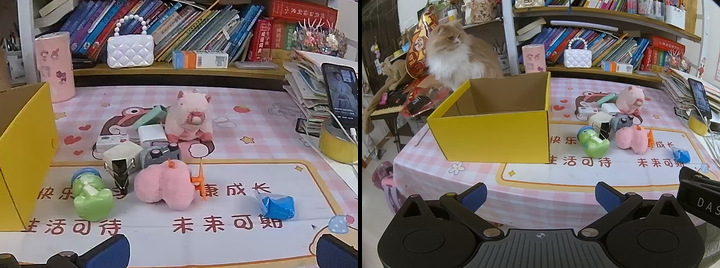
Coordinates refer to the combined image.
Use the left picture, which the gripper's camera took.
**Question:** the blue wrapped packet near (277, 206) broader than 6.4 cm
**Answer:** No

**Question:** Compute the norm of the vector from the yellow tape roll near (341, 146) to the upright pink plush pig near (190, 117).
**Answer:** 26.3 cm

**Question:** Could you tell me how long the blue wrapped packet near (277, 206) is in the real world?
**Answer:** 4.4 cm

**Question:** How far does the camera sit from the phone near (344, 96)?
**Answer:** 50.7 cm

